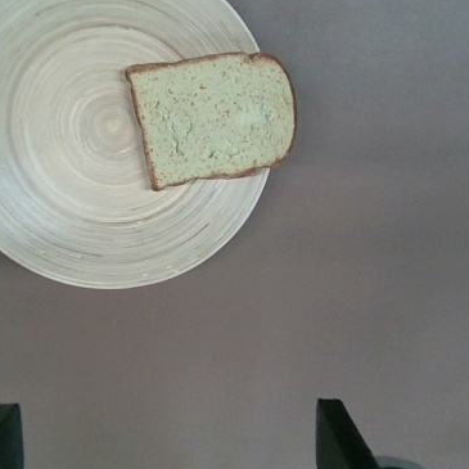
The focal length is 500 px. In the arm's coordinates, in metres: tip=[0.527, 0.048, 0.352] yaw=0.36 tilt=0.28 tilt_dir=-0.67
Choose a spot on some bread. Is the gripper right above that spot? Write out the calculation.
Bread: pixel (215, 118)
Going straight down, the gripper lands at: (139, 175)
Gap right in the image ≈ 0.070 m
Gap up in the image ≈ 0.057 m
Image right, in the arm's axes = (cos(yaw), sin(yaw)) = (cos(0.36), sin(0.36)) = (0.936, 0.352)
Image up, in the arm's axes = (-sin(yaw), cos(yaw)) = (-0.352, 0.936)
Move = gap right × image right + gap up × image up = 0.070 × (0.936, 0.352) + 0.057 × (-0.352, 0.936) = (0.045, 0.078) m
New position = tip + move = (0.527, 0.048) + (0.045, 0.078) = (0.572, 0.126) m
Distance to move = √(0.045² + 0.078²) = 0.090 m
Lined up (within 0.02 m)? 0.090 ≥ 0.02, so no
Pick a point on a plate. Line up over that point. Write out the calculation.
Plate: pixel (46, 127)
Going straight down, the gripper lands at: (139, 175)
Gap right in the image ≈ -0.084 m
Gap up in the image ≈ 0.051 m
Image right, in the arm's axes = (cos(yaw), sin(yaw)) = (cos(0.36), sin(0.36)) = (0.936, 0.352)
Image up, in the arm's axes = (-sin(yaw), cos(yaw)) = (-0.352, 0.936)
Move = gap right × image right + gap up × image up = -0.084 × (0.936, 0.352) + 0.051 × (-0.352, 0.936) = (-0.097, 0.018) m
New position = tip + move = (0.527, 0.048) + (-0.097, 0.018) = (0.430, 0.066) m
Distance to move = √((-0.097)² + 0.018²) = 0.099 m
Lined up before the move (within 0.02 m)? 0.099 ≥ 0.02, so no
